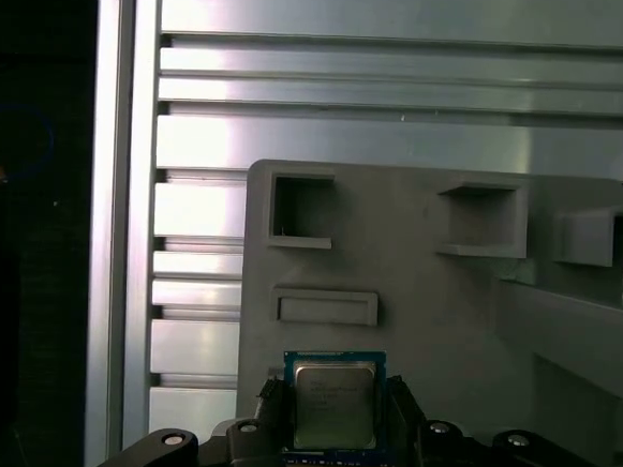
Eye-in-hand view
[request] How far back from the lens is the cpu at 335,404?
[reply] 5.8 inches
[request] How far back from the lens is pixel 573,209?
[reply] 9.5 inches
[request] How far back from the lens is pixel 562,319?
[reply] 6.9 inches
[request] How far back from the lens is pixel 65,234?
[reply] 43.3 inches
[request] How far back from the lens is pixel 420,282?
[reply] 9.5 inches
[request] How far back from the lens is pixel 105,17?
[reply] 9.7 inches
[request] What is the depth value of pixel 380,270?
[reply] 9.5 inches
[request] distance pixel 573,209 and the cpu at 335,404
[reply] 7.3 inches
